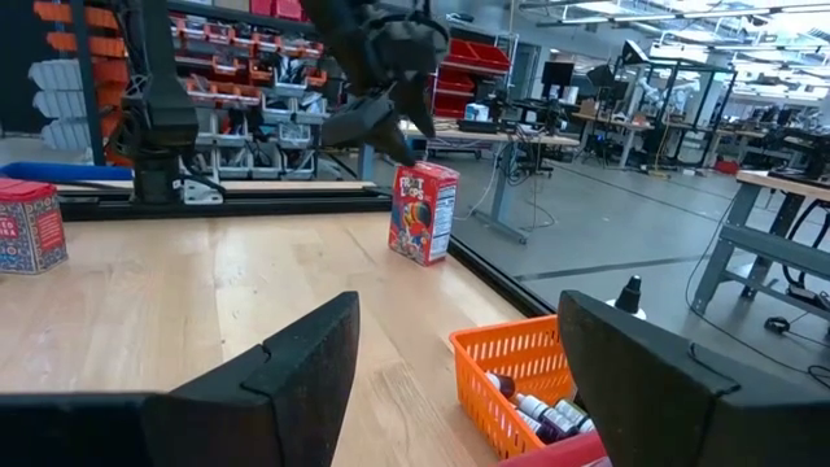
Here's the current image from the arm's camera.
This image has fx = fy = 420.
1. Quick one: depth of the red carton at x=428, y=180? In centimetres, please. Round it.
51 centimeters
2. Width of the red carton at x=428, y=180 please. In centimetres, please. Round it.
8 centimeters
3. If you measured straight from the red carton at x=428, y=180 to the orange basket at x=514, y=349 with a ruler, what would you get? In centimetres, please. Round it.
24 centimeters
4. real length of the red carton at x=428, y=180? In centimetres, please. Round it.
13 centimeters
